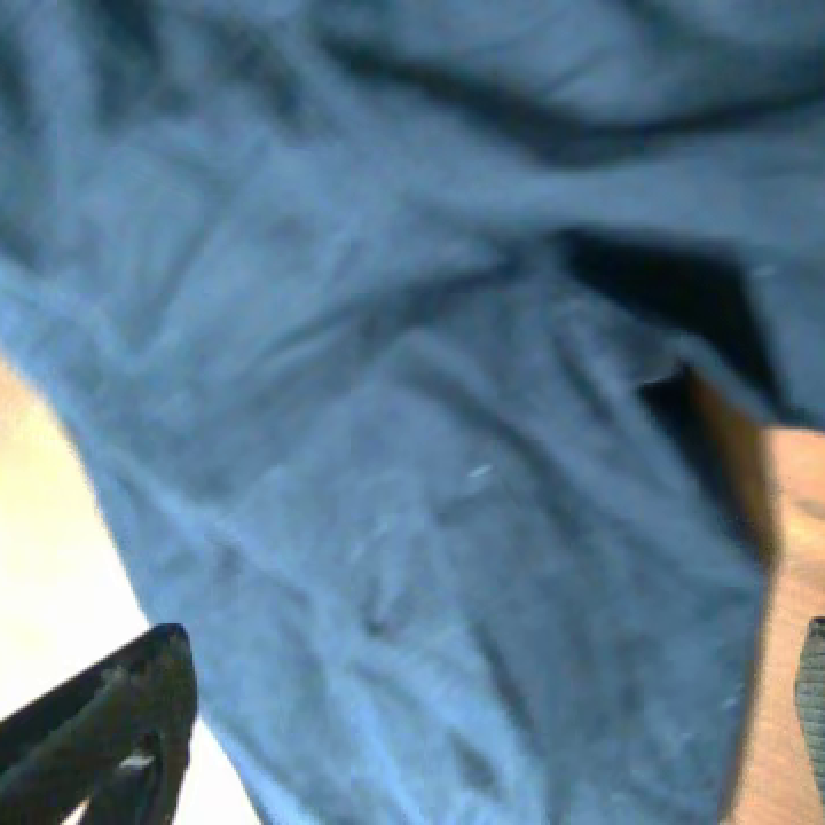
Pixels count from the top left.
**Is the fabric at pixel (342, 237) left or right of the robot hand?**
Left, as far as I can tell.

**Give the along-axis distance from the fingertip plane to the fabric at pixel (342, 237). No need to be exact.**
19 centimeters ahead.

